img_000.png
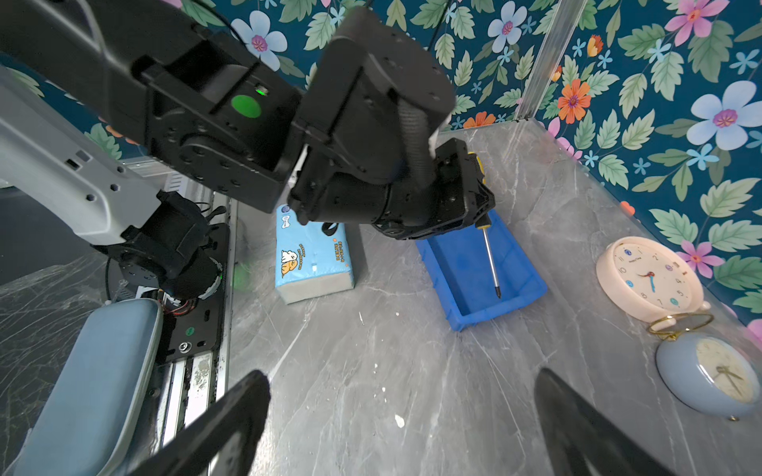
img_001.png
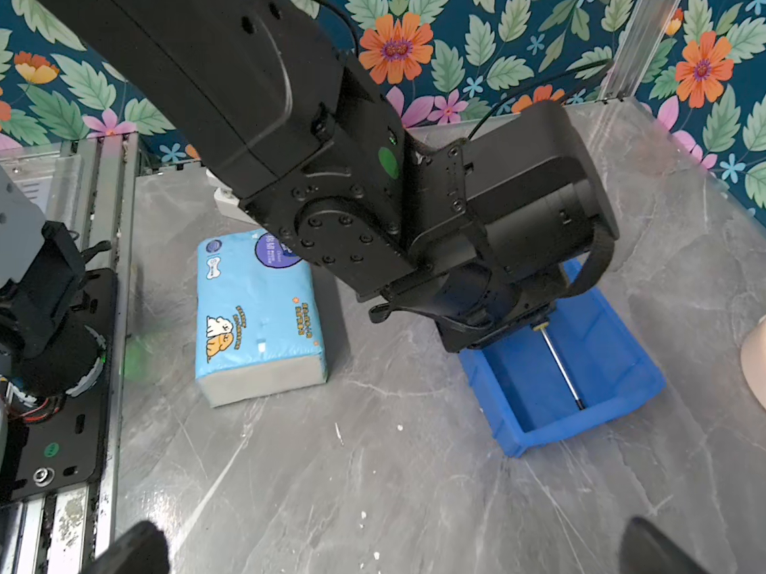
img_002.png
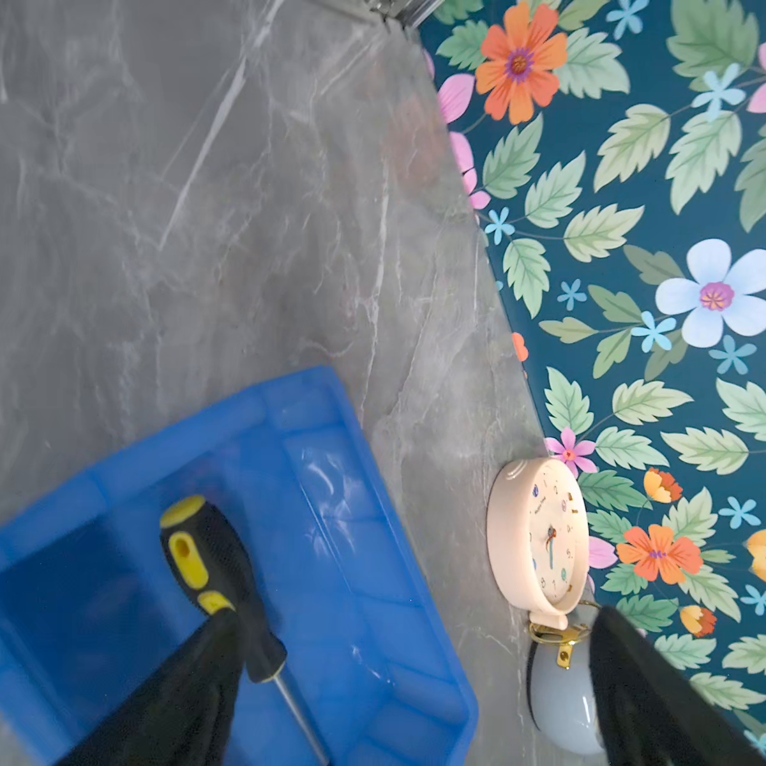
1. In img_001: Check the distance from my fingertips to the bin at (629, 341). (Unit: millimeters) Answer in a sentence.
From the end effector fingertips to the bin at (629, 341) it is 330 millimeters.
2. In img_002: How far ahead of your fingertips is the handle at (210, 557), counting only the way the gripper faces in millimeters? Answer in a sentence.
Measured along the approach axis, the fingertips are short of the handle at (210, 557) by 63 millimeters.
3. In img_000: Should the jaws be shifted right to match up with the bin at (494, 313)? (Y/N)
Y.
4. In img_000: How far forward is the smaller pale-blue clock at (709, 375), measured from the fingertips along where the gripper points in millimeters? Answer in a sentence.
Moving straight along its axis, the tool tip reaches the level of the smaller pale-blue clock at (709, 375) after 137 millimeters.
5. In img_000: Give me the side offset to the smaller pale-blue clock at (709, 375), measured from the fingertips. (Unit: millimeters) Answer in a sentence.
The left-right offset of the smaller pale-blue clock at (709, 375) with respect to the end effector is 361 millimeters to the right.
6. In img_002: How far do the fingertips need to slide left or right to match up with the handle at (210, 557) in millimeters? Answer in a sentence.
The lateral offset of the handle at (210, 557) from the gripper fingertips is 81 millimeters to the left.
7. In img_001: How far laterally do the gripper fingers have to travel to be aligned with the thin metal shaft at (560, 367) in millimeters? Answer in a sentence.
Centering the tool tip on the thin metal shaft at (560, 367) calls for a sideways translation of 163 millimeters to the right.
